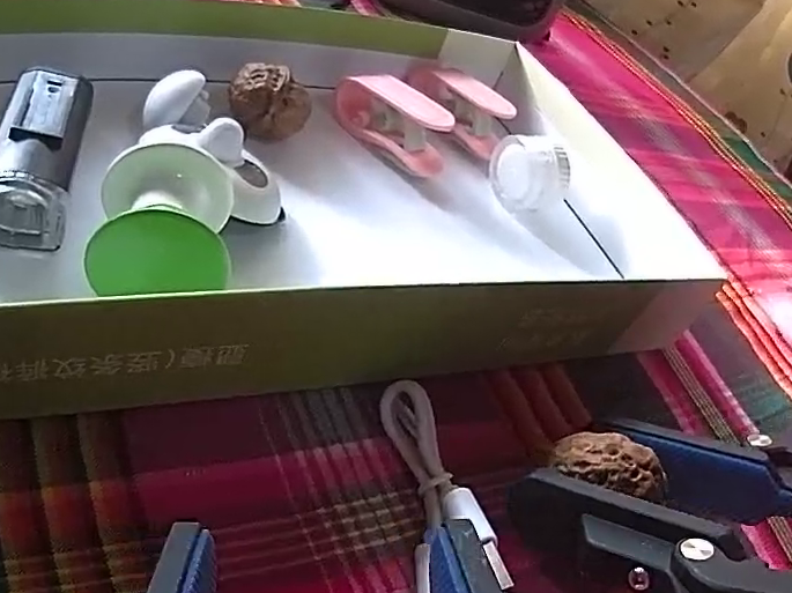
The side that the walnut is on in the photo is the left.
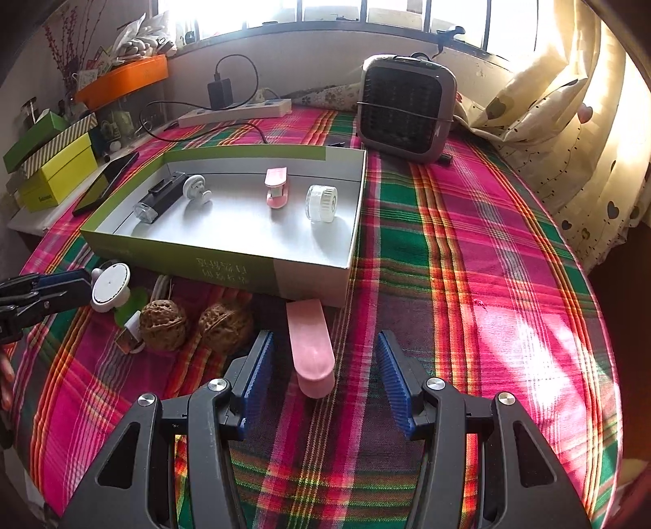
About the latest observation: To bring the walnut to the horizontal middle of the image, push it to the right.
